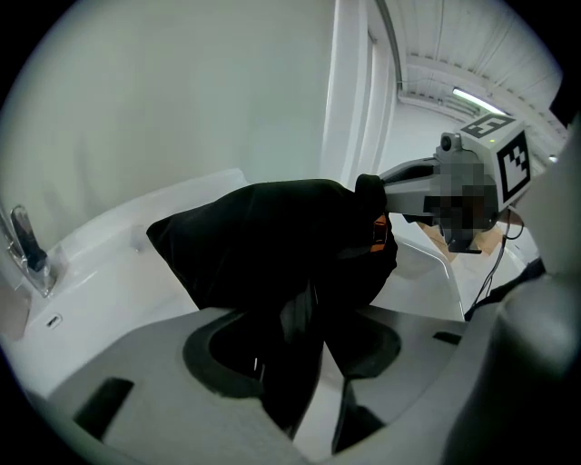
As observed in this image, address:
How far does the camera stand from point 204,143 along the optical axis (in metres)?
0.352

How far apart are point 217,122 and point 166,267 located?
452 mm

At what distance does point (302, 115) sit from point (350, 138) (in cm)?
41.2

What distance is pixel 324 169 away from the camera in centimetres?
100.8

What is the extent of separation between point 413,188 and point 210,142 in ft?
1.716

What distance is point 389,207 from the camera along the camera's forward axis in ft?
0.390

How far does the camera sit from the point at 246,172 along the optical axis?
52.8 centimetres

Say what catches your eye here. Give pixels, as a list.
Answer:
- bag (264,236)

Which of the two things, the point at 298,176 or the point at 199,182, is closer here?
the point at 199,182

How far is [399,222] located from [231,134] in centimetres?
129.7

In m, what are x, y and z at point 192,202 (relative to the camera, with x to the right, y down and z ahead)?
(-0.209, -0.061, 0.252)

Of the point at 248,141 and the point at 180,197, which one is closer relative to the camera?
the point at 180,197

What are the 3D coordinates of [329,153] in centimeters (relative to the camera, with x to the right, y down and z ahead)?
(29.2, -59.1, 92.7)

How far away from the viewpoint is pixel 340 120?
30.07 inches

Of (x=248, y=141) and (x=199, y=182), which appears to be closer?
(x=199, y=182)

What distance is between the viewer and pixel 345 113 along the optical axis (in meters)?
0.727

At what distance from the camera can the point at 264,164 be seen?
23.25 inches

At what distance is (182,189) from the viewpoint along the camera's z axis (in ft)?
0.837
